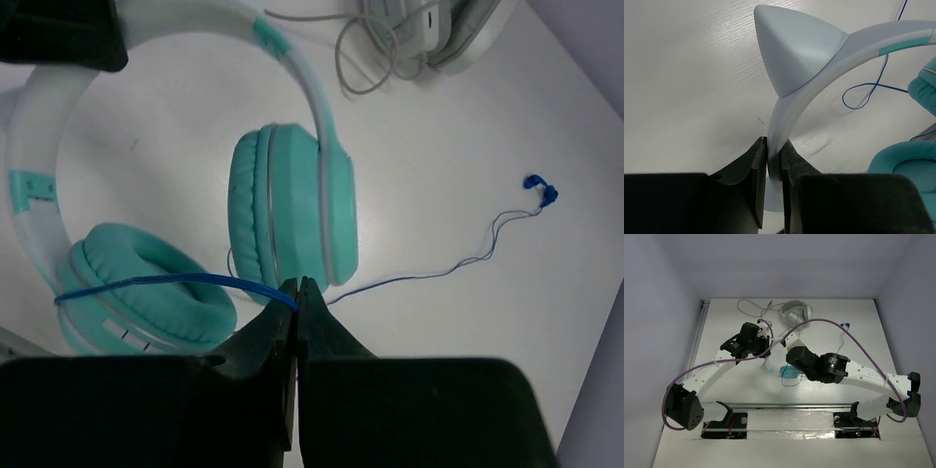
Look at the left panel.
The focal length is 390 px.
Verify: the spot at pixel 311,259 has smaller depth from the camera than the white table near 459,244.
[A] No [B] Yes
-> [B]
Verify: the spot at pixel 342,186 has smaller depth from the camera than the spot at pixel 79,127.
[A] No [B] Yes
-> [B]
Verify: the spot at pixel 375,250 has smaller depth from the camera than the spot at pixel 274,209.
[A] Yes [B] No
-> [B]
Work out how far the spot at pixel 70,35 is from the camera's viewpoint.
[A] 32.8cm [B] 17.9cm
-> [B]
